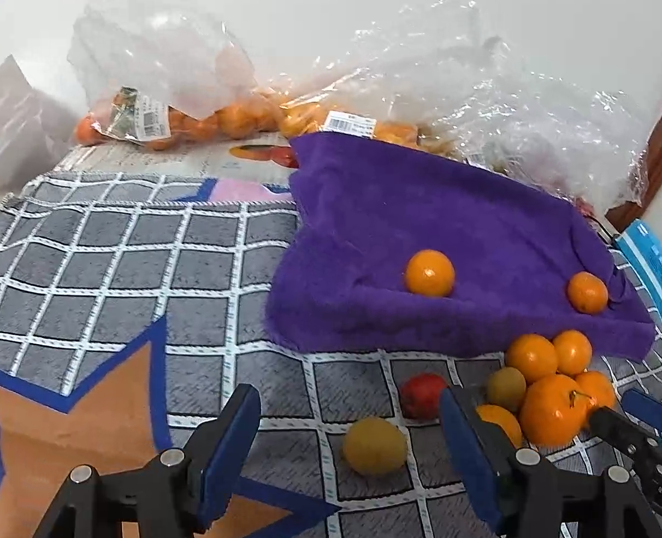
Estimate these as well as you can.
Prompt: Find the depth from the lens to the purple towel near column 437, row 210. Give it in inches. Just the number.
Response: 11.9

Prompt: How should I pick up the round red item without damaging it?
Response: Grip it gently around its sides.

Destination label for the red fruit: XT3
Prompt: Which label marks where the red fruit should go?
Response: The red fruit should go to the place labelled XT3.

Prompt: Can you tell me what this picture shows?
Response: Round orange, red and brownish-yellow fruits lie on a purple cloth and a grey patterned cover, with clear plastic bags of more fruit behind and dark gripper fingers in front.

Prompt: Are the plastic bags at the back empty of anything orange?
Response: No, orange fruits are visible there.

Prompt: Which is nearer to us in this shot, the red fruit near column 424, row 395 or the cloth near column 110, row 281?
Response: red fruit

